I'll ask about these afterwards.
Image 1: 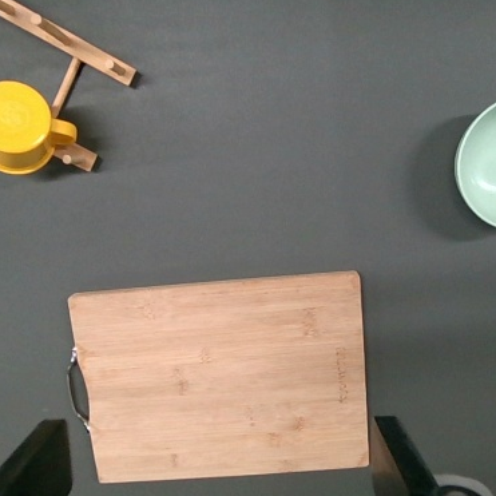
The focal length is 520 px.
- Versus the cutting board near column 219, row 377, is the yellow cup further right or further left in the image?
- Left.
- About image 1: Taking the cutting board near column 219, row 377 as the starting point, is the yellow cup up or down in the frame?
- Up.
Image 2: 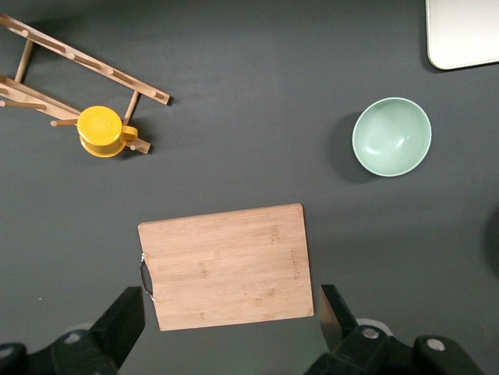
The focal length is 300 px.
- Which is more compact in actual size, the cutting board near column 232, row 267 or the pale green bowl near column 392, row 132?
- The pale green bowl.
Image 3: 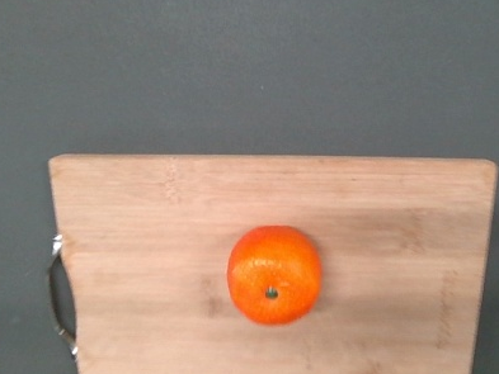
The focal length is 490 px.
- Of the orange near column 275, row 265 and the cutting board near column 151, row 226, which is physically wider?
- The cutting board.
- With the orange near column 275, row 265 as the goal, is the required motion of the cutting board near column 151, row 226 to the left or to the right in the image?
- Right.
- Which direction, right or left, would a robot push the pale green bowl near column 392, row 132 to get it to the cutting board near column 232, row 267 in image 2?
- Left.
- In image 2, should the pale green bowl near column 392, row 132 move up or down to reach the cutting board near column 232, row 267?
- Down.
